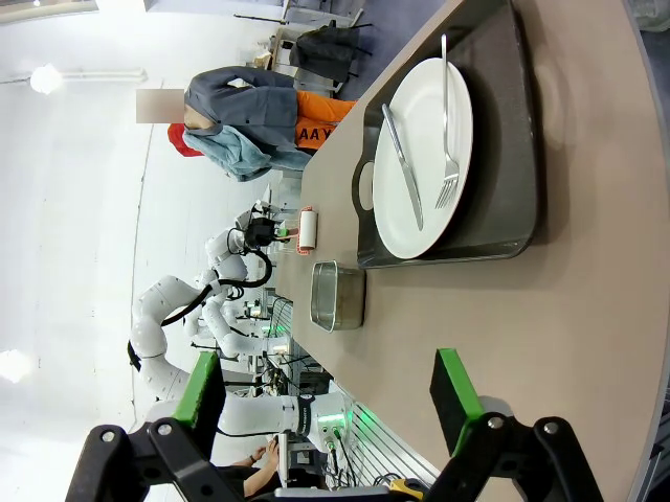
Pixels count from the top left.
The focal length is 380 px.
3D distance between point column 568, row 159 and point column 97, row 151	489.9 cm
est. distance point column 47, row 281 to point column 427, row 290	479.7 cm
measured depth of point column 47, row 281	363.8 cm
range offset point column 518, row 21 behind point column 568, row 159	4.5 cm
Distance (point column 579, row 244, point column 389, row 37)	293.4 cm
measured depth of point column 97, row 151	386.6 cm
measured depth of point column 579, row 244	24.4 cm
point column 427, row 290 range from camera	45.7 cm
